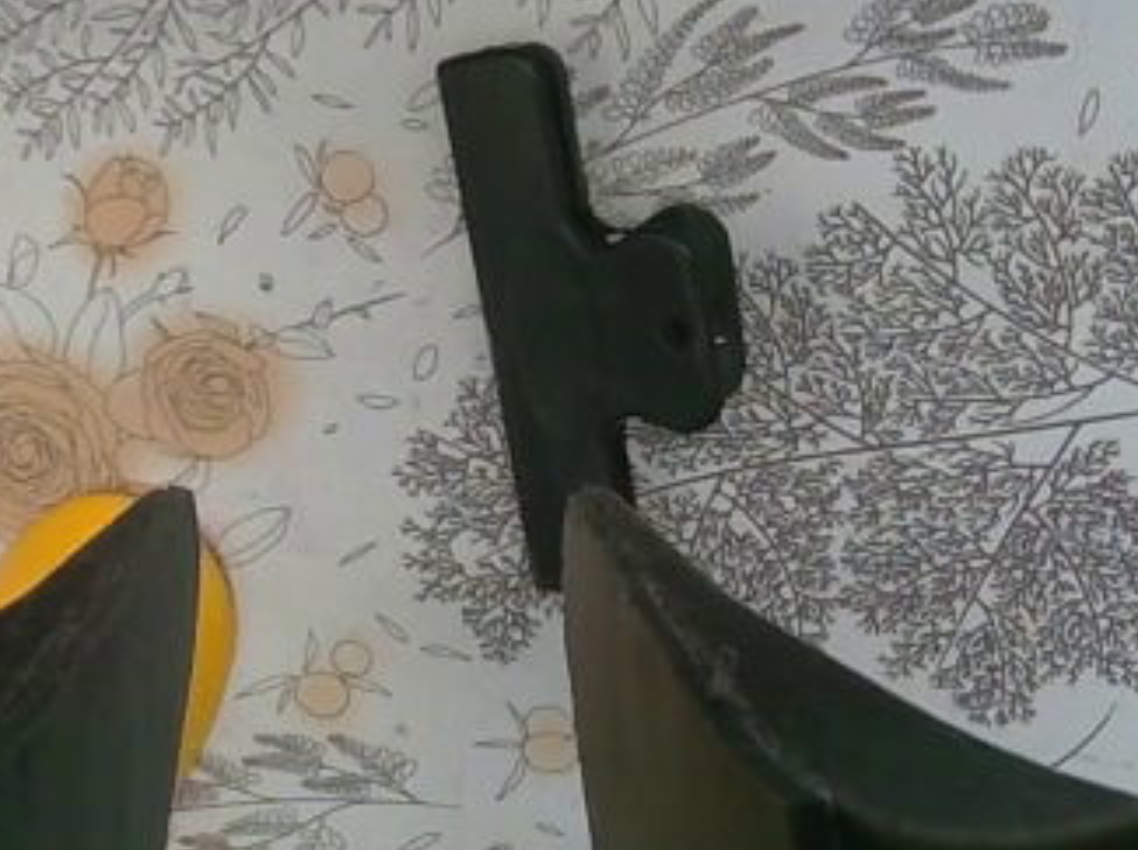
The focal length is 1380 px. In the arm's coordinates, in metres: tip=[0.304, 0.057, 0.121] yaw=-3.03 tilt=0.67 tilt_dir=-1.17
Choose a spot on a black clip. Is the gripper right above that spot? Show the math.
Black clip: at (614, 327)
Going straight down, the gripper lands at: (512, 320)
Error right in the image: about 0.019 m
Error up in the image: about 0.002 m
Image right, in the arm's axes = (cos(yaw), sin(yaw)) = (cos(-3.03), sin(-3.03)) = (-0.994, -0.111)
Image up, in the arm's axes = (-sin(yaw), cos(yaw)) = (0.111, -0.994)
Move = error right * image right + error up * image up = 0.019 * (-0.994, -0.111) + 0.002 * (0.111, -0.994) = (-0.019, -0.004) m
Goal = tip + move = (0.304, 0.057) + (-0.019, -0.004) = (0.285, 0.053) m
Length of the move = sqrt((-0.019)^2 + (-0.004)^2) = 0.019 m
Lined up (within 0.02 m)? 0.019 < 0.02, so yes
